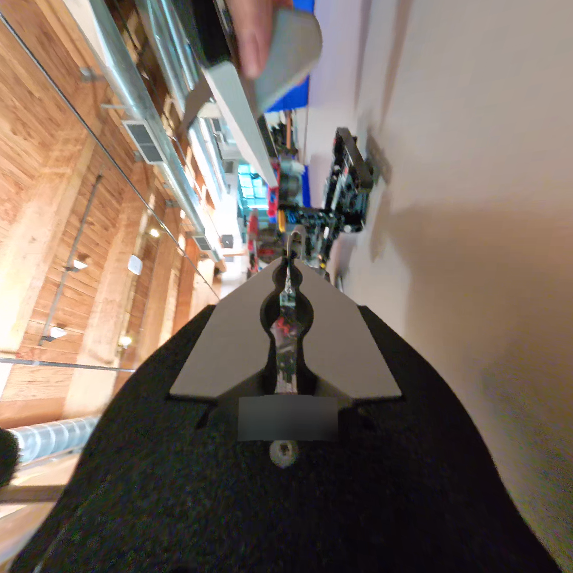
**Which is nearest the camera out of the point at <13, 81> and the point at <126, 435>?
(1) the point at <13, 81>
(2) the point at <126, 435>**
2

**depth of the point at <61, 199>
(1) 123 centimeters
(2) 253 centimeters**
2

**Could you work out the distance between the point at <126, 435> and the point at <213, 397> (cm)?**
2 centimeters.

**is the point at <32, 256> behind the point at <213, 397> depth-wise
(1) No
(2) Yes**
2

**The point at <61, 199> to the point at <86, 159>, how far?
(1) 67 centimeters
(2) 10 centimeters
(3) 18 centimeters
(4) 35 centimeters**
1

